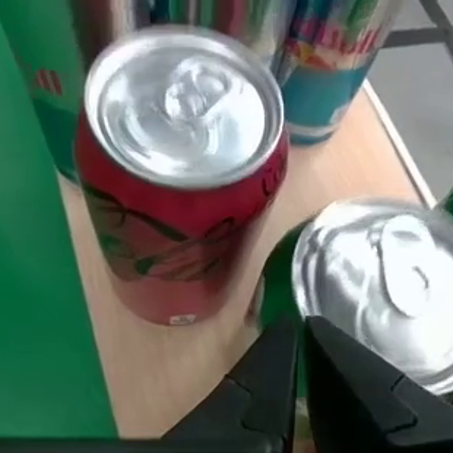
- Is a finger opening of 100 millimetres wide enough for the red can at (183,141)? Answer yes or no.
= Yes
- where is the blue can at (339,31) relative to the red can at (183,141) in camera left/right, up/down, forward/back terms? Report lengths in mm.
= 54 right / 67 up / 77 forward
